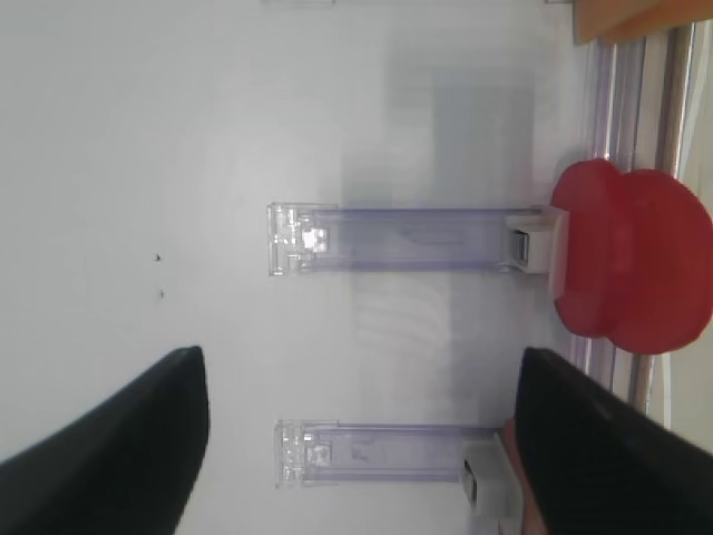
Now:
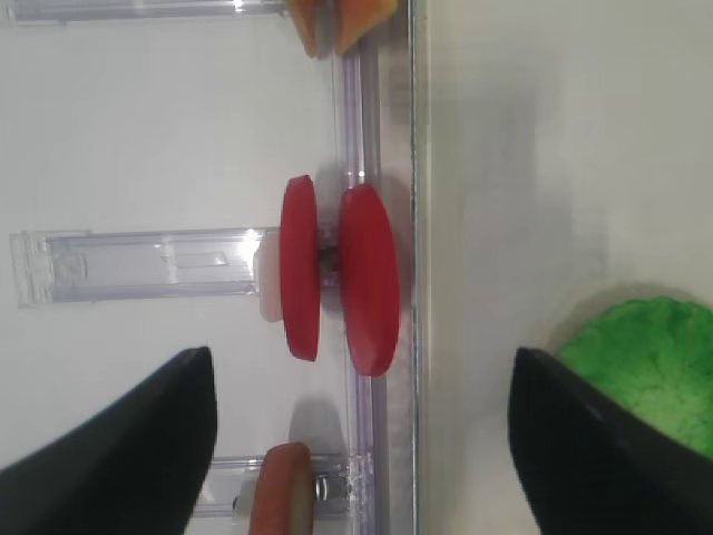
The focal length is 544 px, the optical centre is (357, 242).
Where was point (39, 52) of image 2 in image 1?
[307, 31]
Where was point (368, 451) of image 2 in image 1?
hidden
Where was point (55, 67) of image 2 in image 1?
[321, 46]
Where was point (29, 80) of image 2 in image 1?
[295, 58]
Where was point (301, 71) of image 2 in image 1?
[559, 58]
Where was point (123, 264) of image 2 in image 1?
[366, 238]
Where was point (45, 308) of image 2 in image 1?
[288, 277]
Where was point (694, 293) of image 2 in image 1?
out of view
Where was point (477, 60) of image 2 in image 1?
out of view
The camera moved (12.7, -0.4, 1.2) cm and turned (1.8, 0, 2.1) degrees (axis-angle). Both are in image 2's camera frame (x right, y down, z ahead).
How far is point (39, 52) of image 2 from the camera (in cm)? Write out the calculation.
In image 1: (307, 31)
Lens distortion: small
Without the rotation = (307, 31) rotated by (-1.8, 0, -2.1) degrees = (300, 52)
Parallax in x = 300 - 39 = 261 px
Pixels from centre = 300 - 357 = -57 px
Depth = (focal length * move right - pixels from centre * move ahead) / parallax = (544 * 12.7 - (-57) * 1.2) / 261 = (6908.8 - (-68.4)) / 261 = 6977.2 / 261 = 26.7 cm
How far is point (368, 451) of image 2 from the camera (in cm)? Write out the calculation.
In image 1: hidden, so can't triangulate
Depth by eye ~ 30.0 cm
